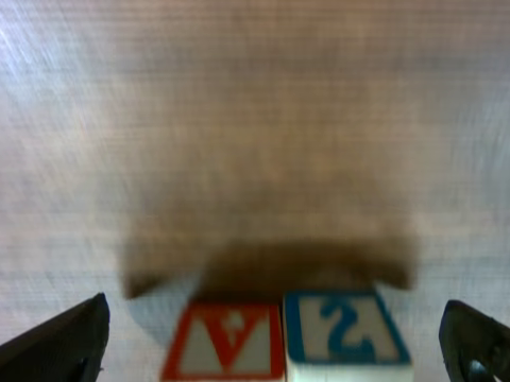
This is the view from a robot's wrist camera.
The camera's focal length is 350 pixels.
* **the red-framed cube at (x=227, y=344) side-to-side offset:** Left: 0.5 inches
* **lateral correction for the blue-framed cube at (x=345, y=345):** Right: 0.7 inches
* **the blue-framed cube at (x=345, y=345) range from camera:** 3.2 inches
